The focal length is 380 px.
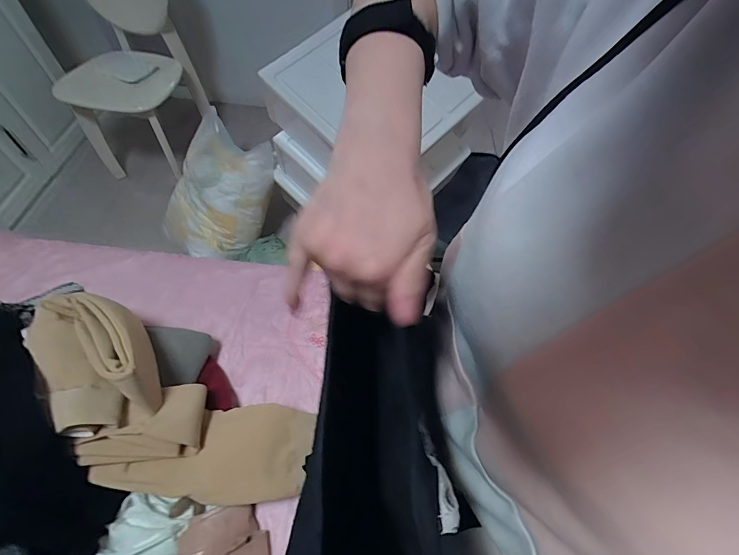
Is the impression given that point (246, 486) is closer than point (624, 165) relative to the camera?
No

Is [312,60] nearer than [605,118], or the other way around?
[605,118]

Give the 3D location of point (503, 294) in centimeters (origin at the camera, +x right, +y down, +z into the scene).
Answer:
(7.3, 0.9, 21.0)

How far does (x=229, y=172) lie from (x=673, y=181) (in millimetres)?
1299

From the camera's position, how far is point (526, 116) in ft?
0.976

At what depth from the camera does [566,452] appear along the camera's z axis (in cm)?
17.4

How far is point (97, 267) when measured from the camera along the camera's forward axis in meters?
1.014

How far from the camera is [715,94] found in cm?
14.3

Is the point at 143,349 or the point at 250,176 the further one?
the point at 250,176

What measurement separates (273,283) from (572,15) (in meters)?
0.896

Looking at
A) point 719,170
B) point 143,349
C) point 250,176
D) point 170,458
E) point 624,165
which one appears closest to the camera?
point 719,170

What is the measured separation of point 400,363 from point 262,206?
3.918ft

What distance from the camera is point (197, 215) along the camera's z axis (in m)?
1.399

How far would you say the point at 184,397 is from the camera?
2.326 ft

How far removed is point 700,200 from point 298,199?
4.351ft

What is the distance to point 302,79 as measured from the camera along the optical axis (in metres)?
1.071

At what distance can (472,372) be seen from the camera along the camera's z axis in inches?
10.10

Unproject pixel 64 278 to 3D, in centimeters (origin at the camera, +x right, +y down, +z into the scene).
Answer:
(-80.7, 0.3, 101.7)

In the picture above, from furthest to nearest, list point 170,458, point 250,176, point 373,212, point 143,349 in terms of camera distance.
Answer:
1. point 250,176
2. point 143,349
3. point 170,458
4. point 373,212

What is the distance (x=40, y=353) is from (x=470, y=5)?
0.813 m

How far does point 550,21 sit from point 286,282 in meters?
0.886

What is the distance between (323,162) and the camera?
1267 millimetres

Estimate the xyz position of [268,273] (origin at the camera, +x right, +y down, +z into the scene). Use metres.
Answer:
(-0.274, -0.012, 1.040)
